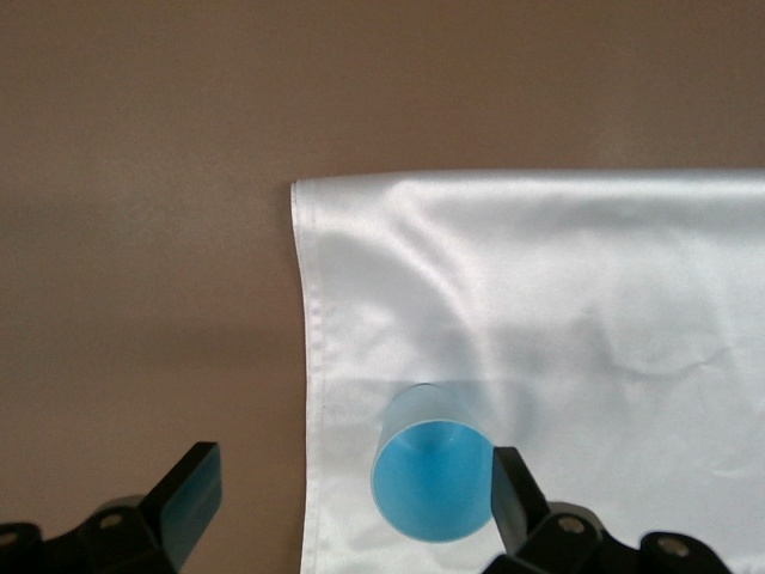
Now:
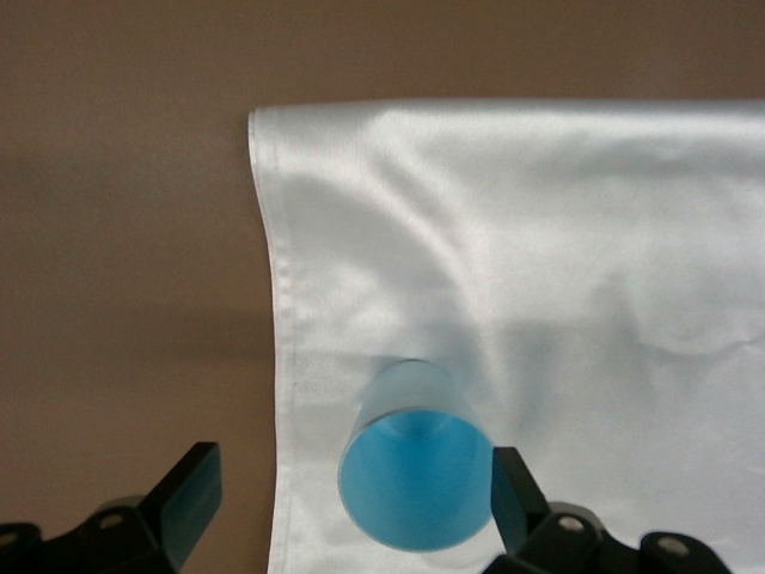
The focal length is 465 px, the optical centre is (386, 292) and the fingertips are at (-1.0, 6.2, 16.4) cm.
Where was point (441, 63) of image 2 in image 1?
[443, 142]
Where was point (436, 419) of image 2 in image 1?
[447, 433]
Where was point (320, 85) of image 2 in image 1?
[347, 160]
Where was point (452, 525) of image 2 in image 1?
[463, 520]
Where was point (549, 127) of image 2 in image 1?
[531, 191]
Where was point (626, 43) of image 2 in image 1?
[588, 126]
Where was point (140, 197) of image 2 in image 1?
[194, 250]
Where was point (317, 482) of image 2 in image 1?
[342, 495]
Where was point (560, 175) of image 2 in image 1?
[541, 229]
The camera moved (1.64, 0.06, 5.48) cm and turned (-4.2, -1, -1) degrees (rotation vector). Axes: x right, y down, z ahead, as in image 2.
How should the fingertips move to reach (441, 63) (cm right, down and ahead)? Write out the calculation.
Same point in image 1: (443, 142)
Lens distortion: small
With the camera's turn undone = (443, 142) rotated by (4.2, 1, 1) degrees = (456, 104)
Shift in y = 104 - 63 = 41 px
Pixels from centre = 104 - 292 = -188 px
Depth = (focal length × move down - pixels from centre × move ahead) / shift = (465 × 0.06 - (-188) × 5.48) / 41 = (27.9 - (-1030.24)) / 41 = 1058.14 / 41 = 25.8 cm
Right of the camera = (x - centre x) × depth / focal length = (441 - 386) × 25.8 / 465 = 3.1 cm
Down from the camera = (y - centre y) × depth / focal length = (63 - 292) × 25.8 / 465 = -12.7 cm
Offset = (right, down, depth) - fingertips = (3.1, -12.7, 25.8) - (-1.0, 6.2, 16.4) = (4.1, -18.9, 9.4) cm
Between the fingers? no
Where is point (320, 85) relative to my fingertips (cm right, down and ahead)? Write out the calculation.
Same point in image 1: (347, 160)
Lens distortion: small
With the camera's turn undone = (347, 160) rotated by (4.2, 1, 1) degrees = (357, 122)
Shift in x = 357 - 320 = 37 px
Pixels from centre = 357 - 386 = -29 px
Depth = (focal length × move right - pixels from centre × move ahead) / shift = (465 × 1.64 - (-29) × 5.48) / 37 = (762.6 - (-158.92)) / 37 = 921.52 / 37 = 24.9 cm
Right of the camera = (x - centre x) × depth / focal length = (320 - 386) × 24.9 / 465 = -3.5 cm
Down from the camera = (y - centre y) × depth / focal length = (85 - 292) × 24.9 / 465 = -11.1 cm
Offset = (right, down, depth) - fingertips = (-3.5, -11.1, 24.9) - (-1.0, 6.2, 16.4) = (-2.5, -17.3, 8.5) cm
Between the fingers? no
